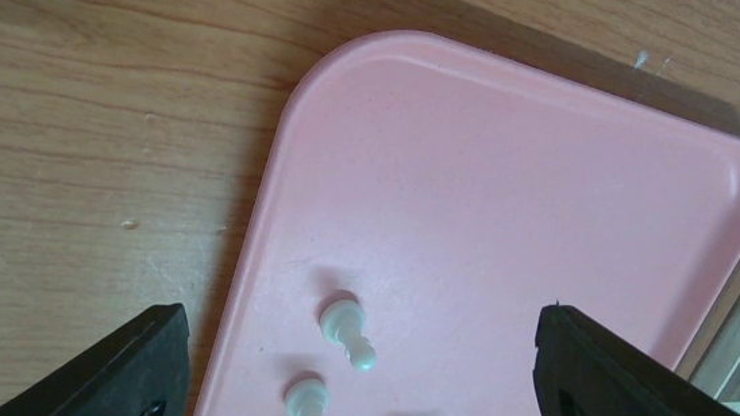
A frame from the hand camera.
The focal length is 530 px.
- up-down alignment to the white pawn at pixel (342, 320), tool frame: Down 0.053 m.
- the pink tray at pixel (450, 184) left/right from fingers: Right 0.029 m.
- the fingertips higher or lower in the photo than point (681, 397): Higher.
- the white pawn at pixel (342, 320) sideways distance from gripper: Left 0.007 m.
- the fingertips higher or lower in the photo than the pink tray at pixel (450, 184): Lower.
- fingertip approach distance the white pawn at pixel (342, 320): 0.061 m.
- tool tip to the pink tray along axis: 0.083 m.
